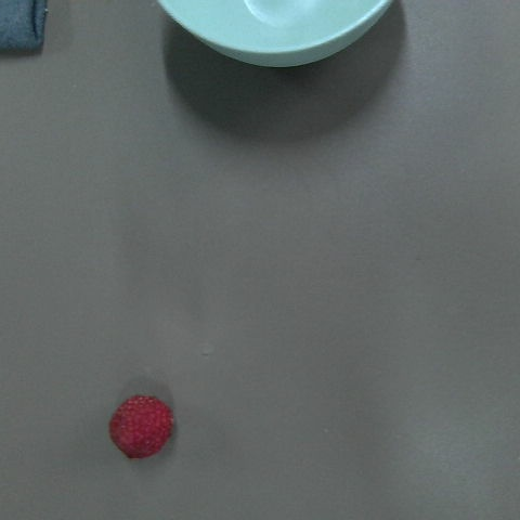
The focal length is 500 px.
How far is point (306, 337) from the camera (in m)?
0.270
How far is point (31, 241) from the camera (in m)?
0.287
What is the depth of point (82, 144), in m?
0.287
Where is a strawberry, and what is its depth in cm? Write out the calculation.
Location: (141, 423)
Endpoints: (119, 406), (163, 444)
Size in the image = sqrt((163 - 119)**2 + (444 - 406)**2) = 58 px
Real size ~ 3.0 cm
Distance = focal length * real size / size in the image = 500 * 3.0 / 58 = 25.9 cm
